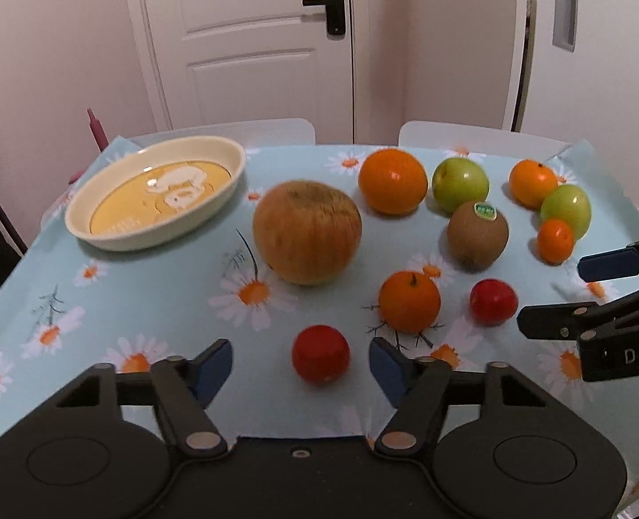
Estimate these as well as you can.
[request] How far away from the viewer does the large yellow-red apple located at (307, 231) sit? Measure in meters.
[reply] 0.189 meters
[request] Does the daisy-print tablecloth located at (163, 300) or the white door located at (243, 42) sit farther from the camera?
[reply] the white door
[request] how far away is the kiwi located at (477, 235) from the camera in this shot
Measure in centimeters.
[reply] 22.1 centimeters
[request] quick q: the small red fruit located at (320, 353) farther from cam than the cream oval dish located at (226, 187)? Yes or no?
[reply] no
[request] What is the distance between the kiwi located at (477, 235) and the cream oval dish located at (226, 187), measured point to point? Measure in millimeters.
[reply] 204 millimeters
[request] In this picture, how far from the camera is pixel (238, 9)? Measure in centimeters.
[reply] 91.5 centimeters
